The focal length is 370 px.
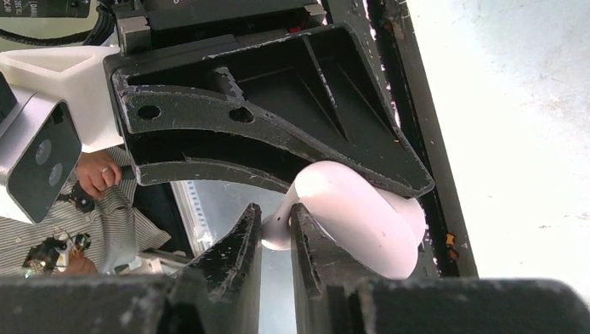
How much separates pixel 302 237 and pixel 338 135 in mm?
57

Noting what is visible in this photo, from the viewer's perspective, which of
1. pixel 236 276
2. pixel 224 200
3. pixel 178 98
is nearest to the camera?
pixel 236 276

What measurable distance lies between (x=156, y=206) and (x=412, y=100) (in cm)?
80.5

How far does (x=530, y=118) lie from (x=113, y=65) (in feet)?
0.85

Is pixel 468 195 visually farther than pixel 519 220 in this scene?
Yes

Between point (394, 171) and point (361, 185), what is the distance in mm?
21

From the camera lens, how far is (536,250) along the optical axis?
0.28 meters

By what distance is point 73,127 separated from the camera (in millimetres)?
150

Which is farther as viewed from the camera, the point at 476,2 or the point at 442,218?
the point at 442,218

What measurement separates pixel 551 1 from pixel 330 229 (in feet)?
0.69

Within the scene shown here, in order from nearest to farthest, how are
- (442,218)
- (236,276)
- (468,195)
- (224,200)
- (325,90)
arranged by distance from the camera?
1. (236,276)
2. (325,90)
3. (468,195)
4. (442,218)
5. (224,200)

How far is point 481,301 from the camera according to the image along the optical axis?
0.03 meters

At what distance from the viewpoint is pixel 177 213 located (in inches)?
35.80

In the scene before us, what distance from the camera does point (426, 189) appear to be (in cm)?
14.8

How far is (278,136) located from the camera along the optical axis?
5.51 inches

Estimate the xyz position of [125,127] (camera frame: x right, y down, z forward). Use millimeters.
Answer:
(-68, -16, 143)

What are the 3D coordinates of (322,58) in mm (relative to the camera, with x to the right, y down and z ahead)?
(12, -49, 166)

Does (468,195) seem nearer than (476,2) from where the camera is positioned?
No

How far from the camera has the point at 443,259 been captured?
34.1 centimetres

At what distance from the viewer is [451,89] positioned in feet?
0.94

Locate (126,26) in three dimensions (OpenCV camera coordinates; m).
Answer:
(-0.057, -0.047, 0.119)

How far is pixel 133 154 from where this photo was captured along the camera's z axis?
0.15m

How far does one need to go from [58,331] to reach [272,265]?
547 mm
